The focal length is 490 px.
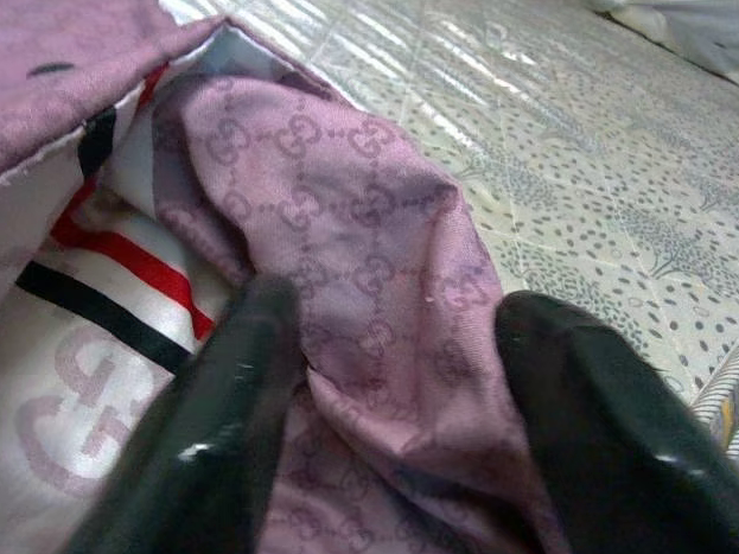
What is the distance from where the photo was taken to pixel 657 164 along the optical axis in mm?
481

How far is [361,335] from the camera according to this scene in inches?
4.42

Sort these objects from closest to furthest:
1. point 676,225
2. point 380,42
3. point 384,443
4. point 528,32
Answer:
point 384,443 < point 676,225 < point 380,42 < point 528,32

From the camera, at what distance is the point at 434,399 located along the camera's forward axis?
0.320 feet

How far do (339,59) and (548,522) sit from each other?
0.489 meters

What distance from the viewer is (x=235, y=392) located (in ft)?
0.205

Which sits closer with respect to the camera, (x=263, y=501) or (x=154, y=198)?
(x=263, y=501)

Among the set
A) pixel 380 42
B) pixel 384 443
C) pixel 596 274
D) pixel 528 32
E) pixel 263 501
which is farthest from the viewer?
pixel 528 32

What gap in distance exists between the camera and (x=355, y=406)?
0.110 m

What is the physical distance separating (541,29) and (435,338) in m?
0.854

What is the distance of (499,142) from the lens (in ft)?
1.416

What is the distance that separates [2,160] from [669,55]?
3.513 ft

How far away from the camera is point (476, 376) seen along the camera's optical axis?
90 millimetres

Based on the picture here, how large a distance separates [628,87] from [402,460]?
2.395ft

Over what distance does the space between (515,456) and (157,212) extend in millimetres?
97

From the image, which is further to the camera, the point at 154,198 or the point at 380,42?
the point at 380,42

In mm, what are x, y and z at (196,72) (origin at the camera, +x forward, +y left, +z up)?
(109, 40, 47)

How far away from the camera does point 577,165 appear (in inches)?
17.21

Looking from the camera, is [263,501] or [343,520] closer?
[263,501]

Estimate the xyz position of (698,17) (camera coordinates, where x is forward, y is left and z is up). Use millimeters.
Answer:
(959, -667, 528)

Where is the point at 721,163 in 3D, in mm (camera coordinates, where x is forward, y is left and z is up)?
(522, -391, 126)

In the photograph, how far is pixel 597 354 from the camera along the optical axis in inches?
2.79
